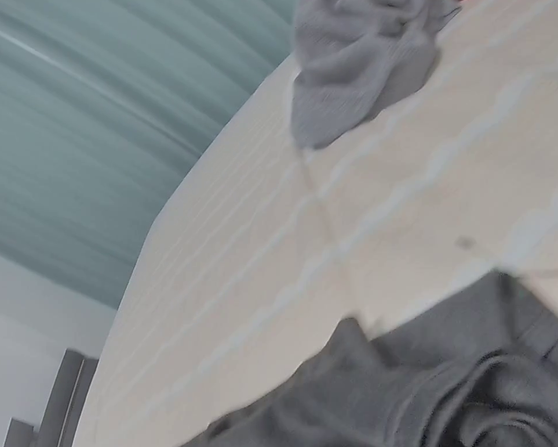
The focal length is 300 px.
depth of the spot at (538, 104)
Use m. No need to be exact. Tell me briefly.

I'd say 0.13 m.

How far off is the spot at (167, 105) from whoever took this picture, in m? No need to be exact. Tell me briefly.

1.50 m, roughly.

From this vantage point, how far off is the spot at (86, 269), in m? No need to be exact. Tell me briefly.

Estimated at 2.09 m.

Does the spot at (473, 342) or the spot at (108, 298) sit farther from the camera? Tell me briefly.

The spot at (108, 298) is further away.

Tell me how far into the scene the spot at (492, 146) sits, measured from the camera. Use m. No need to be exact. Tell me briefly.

The spot at (492, 146) sits about 0.14 m away.

